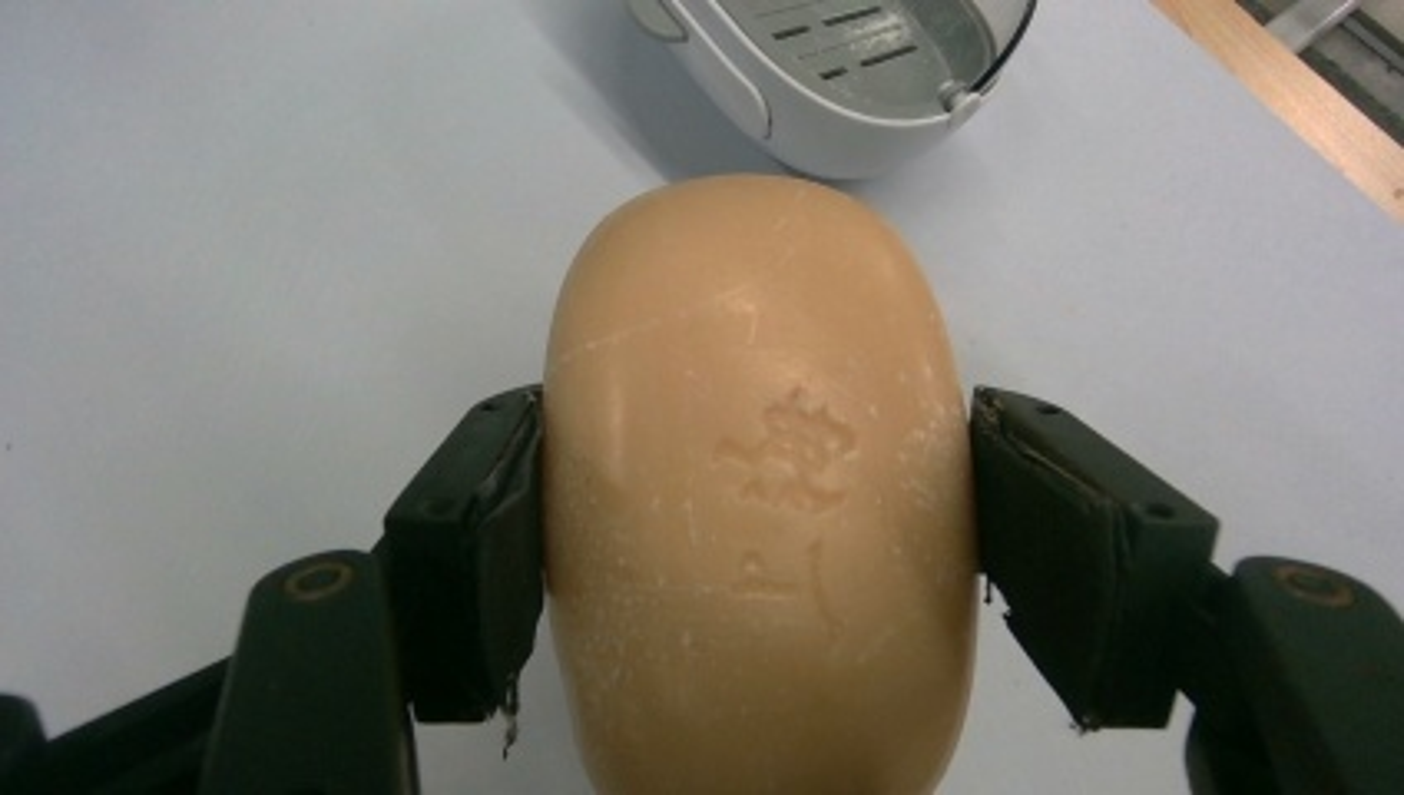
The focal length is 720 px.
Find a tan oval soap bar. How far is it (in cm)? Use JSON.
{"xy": [756, 472], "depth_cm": 7.8}
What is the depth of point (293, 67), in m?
0.213
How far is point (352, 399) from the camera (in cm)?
18.7
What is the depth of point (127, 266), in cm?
19.0
